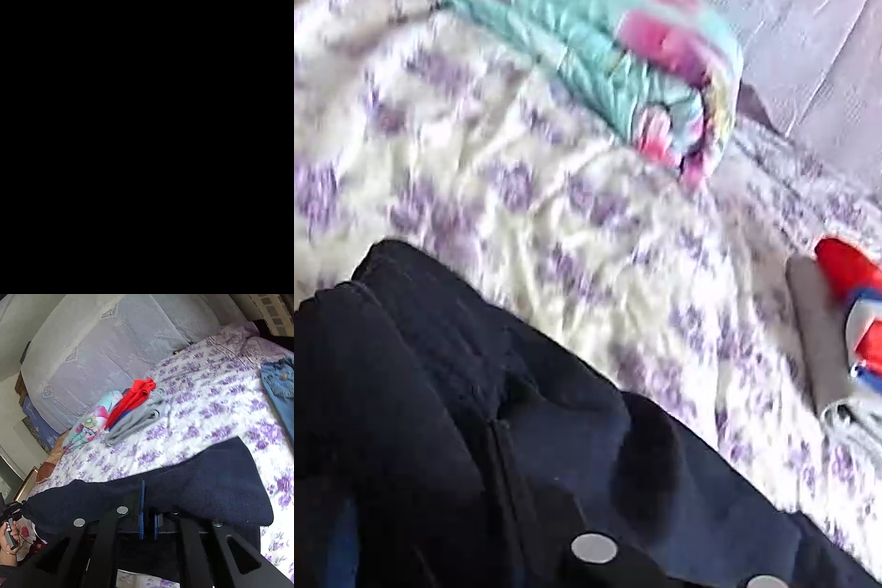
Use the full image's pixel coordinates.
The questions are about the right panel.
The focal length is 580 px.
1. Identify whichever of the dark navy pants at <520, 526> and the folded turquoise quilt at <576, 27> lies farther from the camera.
The folded turquoise quilt
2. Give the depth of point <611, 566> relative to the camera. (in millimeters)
77 millimeters
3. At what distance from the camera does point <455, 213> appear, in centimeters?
31.8 centimeters
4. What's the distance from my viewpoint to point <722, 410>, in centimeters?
39.1 centimeters
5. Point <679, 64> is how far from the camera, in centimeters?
53.1 centimeters
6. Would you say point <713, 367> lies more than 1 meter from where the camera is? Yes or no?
No
